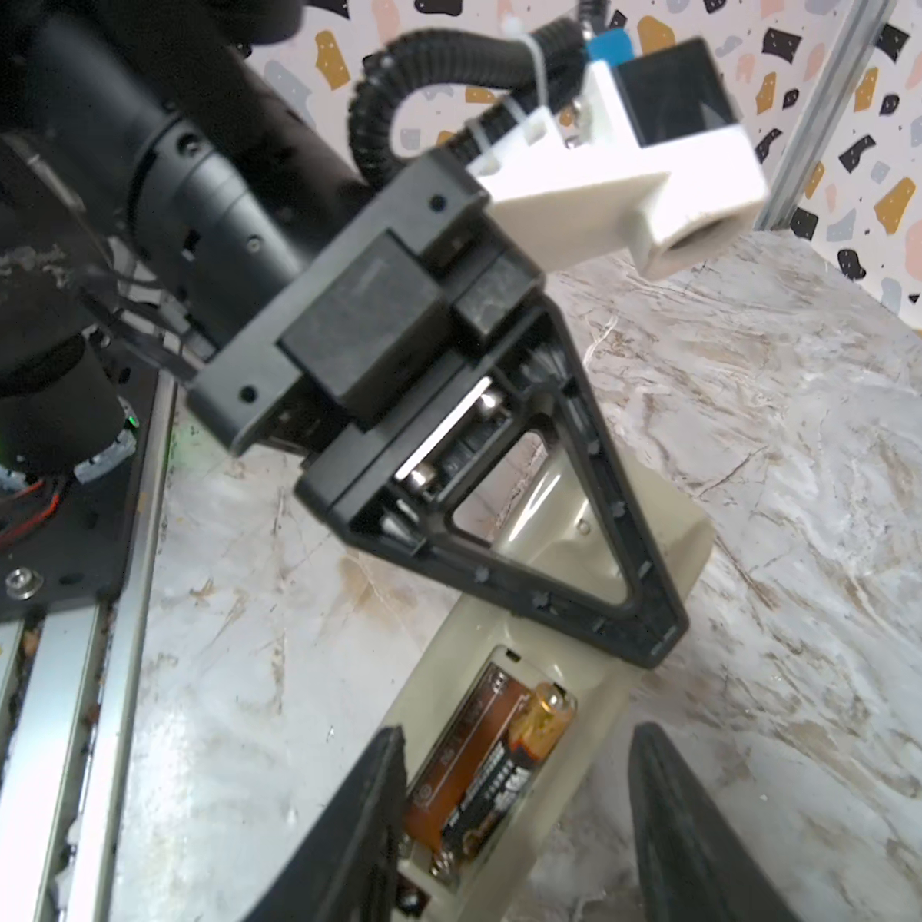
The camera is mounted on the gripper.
**What's the camera depth reading for the remote control near x=459, y=640? Reply in plain English.**
The distance from the camera to the remote control near x=459, y=640 is 12.8cm.

**to reach the remote control near x=459, y=640 do the jaws go right? True or false?**
False.

